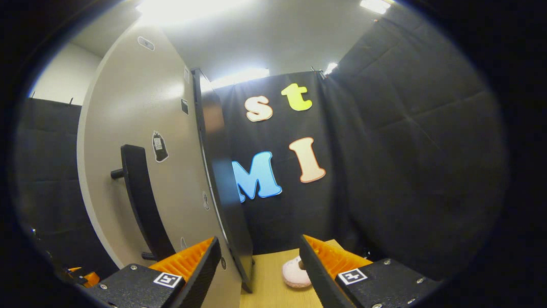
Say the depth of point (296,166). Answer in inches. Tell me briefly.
Estimated at 38.2 inches.
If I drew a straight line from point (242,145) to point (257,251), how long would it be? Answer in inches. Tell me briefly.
Around 30.2 inches.
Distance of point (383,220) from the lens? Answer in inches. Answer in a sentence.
That's 25.0 inches.
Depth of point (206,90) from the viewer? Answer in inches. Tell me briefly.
Roughly 18.7 inches.
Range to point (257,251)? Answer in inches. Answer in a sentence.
I'd estimate 32.5 inches.
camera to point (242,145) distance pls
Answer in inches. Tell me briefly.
Depth: 39.8 inches.
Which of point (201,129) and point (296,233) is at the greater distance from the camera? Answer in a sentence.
That's point (296,233).
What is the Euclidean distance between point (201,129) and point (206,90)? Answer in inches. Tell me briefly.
7.5 inches or so.
